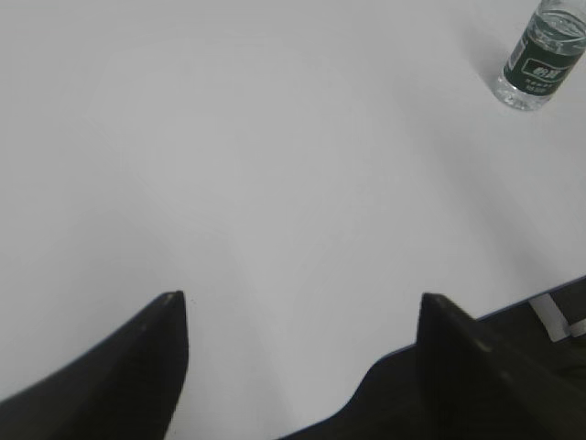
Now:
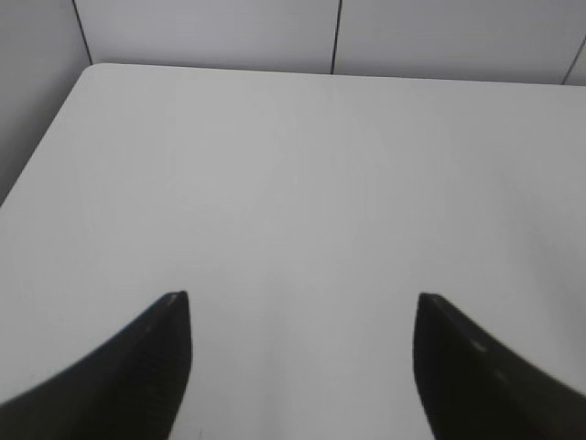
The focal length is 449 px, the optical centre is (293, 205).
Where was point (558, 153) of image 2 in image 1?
[410, 13]
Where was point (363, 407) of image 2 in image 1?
[277, 339]
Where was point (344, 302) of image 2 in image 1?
[234, 238]
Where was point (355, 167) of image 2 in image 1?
[209, 79]
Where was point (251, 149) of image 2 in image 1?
[79, 87]
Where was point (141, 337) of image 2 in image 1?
on the gripper
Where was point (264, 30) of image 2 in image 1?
out of view
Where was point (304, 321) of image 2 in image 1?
[196, 272]
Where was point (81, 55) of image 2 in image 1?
out of view
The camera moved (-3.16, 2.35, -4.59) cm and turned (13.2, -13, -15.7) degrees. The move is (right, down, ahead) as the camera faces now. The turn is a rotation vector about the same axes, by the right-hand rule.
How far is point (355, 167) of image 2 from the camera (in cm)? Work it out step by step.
In image 1: (209, 79)
Lens distortion: small
Corrected for the turn = (209, 79) rotated by (-13.2, 13, 15.7) degrees = (334, 182)
Shift in x = 334 - 355 = -21 px
Pixels from centre = 334 - 293 = 41 px
Depth = (focal length · move right - pixels from centre · move ahead) / shift = (449 · (-3.16) - 41 · (-4.59)) / (-21) = (-1418.84 - (-188.19)) / (-21) = -1230.65 / (-21) = 58.6 cm
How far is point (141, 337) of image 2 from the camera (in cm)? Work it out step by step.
In image 1: it moves with the camera, so can't triangulate
Depth by eye ≈ 9.2 cm
